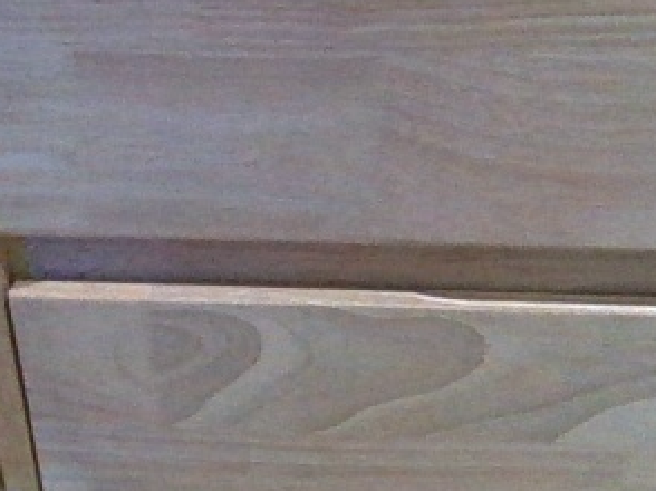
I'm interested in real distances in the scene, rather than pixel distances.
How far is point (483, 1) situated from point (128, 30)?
12.3cm

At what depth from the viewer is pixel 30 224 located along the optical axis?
1.178 feet

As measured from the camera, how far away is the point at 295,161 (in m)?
0.341

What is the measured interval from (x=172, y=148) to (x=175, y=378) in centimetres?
10.5

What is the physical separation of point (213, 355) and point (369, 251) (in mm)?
81

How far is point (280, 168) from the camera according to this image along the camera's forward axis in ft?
1.125

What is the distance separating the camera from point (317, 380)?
0.382 m

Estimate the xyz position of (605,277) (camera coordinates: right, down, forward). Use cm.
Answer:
(11.2, 1.4, 36.9)

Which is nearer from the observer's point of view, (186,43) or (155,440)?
(186,43)

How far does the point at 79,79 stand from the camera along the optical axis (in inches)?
12.96

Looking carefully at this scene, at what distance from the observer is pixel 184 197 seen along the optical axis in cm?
35.1

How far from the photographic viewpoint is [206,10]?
31.6 centimetres

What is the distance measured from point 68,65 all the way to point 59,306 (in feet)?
0.340

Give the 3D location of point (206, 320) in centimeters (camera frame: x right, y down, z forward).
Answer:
(-5.2, 3.2, 37.1)

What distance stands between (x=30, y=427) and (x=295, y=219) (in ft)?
0.541

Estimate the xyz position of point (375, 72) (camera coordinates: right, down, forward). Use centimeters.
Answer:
(1.6, -6.0, 32.5)

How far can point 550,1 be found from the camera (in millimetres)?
313

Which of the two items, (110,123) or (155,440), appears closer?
(110,123)

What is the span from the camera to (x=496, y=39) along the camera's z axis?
31.9 cm

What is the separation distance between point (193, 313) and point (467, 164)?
0.127 meters

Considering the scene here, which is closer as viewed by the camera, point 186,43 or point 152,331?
point 186,43
